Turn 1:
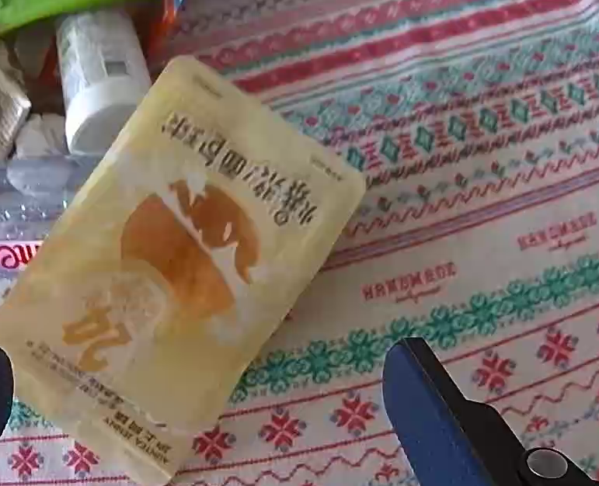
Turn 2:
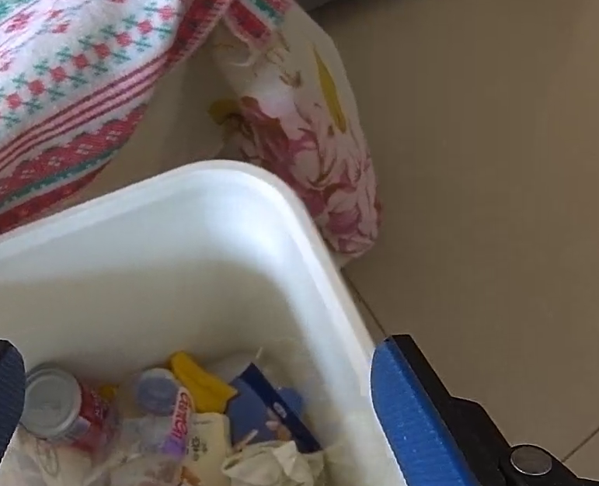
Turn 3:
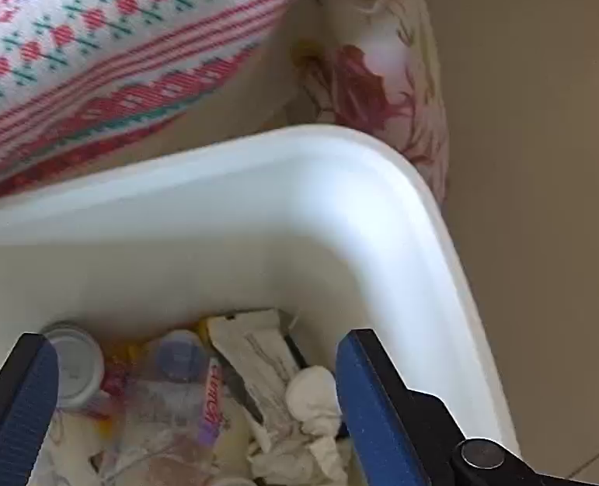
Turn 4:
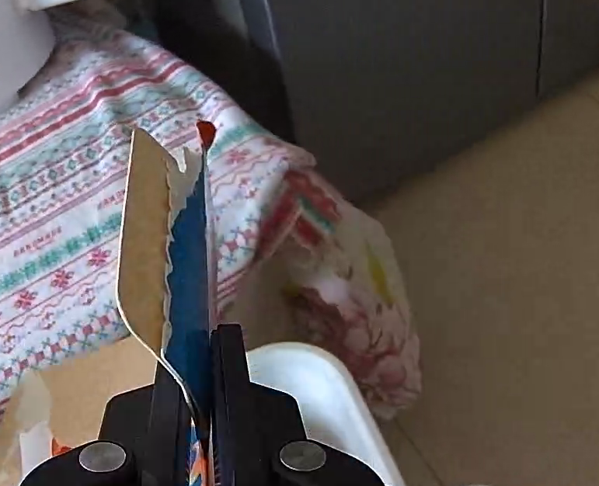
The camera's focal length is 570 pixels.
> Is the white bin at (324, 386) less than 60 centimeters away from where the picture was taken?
yes
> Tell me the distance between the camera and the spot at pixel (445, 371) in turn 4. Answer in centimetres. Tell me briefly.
It's about 62.4 centimeters away.
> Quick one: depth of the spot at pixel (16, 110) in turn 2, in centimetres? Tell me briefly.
I'd estimate 22.0 centimeters.
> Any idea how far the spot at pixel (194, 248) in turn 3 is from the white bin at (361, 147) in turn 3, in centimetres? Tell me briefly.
Approximately 10.0 centimeters.
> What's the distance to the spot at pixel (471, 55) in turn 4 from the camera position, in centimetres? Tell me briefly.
Roughly 69.6 centimeters.
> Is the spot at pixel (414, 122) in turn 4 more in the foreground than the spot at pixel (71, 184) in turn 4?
no
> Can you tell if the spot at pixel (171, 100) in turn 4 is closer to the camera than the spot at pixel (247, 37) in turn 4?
yes
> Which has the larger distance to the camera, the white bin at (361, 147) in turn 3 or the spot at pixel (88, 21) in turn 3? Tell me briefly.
The white bin at (361, 147) in turn 3, by depth.
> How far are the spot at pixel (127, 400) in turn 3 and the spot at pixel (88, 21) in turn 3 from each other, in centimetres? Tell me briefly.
Roughly 28.0 centimeters.
